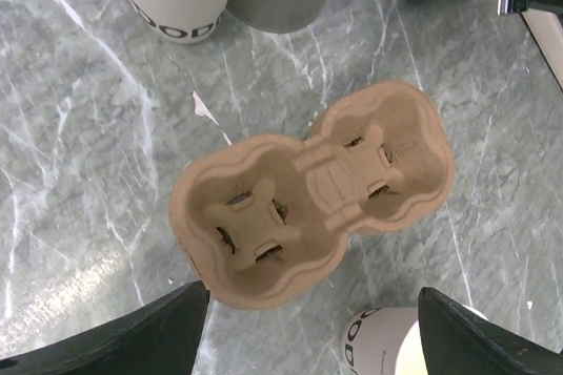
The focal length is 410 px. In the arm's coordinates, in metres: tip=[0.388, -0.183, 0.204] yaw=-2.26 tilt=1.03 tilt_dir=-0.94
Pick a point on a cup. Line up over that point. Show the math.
Cup: pixel (381, 344)
Where the gripper would land: (246, 291)
Gap right in the image ≈ 0.092 m
Gap up in the image ≈ -0.036 m
Image right, in the arm's axes = (cos(yaw), sin(yaw)) = (cos(-2.26), sin(-2.26)) = (-0.636, -0.772)
Image up, in the arm's axes = (-sin(yaw), cos(yaw)) = (0.772, -0.636)
Move = gap right × image right + gap up × image up = 0.092 × (-0.636, -0.772) + (-0.036) × (0.772, -0.636) = (-0.086, -0.048) m
Goal = tip + move = (0.388, -0.183) + (-0.086, -0.048) = (0.302, -0.231) m
Distance to move = √((-0.086)² + (-0.048)²) = 0.098 m
Lined up already (within 0.02 m)? 0.098 ≥ 0.02, so no
